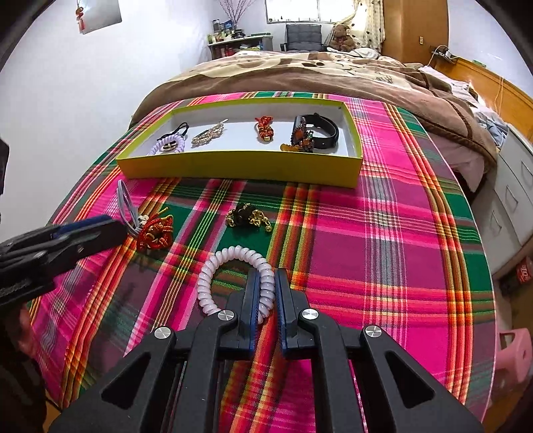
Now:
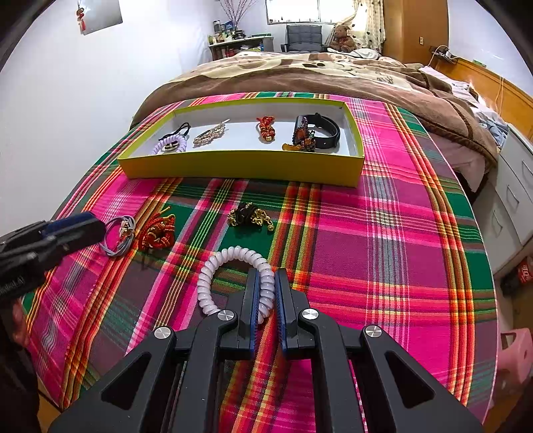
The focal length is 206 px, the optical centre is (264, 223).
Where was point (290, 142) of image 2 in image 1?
[288, 142]
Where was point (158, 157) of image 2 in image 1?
[156, 157]
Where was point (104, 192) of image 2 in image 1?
[103, 192]
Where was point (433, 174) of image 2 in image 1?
[432, 174]
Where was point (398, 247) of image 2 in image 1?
[396, 249]
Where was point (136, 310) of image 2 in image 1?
[134, 311]
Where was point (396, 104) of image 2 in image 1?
[395, 104]
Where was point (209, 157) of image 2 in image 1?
[207, 157]
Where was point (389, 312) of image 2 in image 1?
[386, 313]
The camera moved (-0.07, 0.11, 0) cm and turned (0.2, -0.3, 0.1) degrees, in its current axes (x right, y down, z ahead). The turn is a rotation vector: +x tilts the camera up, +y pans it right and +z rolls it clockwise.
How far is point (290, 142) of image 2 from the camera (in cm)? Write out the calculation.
Same point in image 1: (288, 142)
Lens distortion: small
Corrected for the turn = (288, 142) rotated by (-0.2, 0.3, -0.1) degrees = (289, 143)
Disparity in x = 289 - 290 = -1 px, too small to triangulate
Depth by eye ~ 22.4 cm
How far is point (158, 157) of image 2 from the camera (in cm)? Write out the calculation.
Same point in image 1: (156, 157)
Lens distortion: too large to triangulate
Depth by eye ~ 18.7 cm
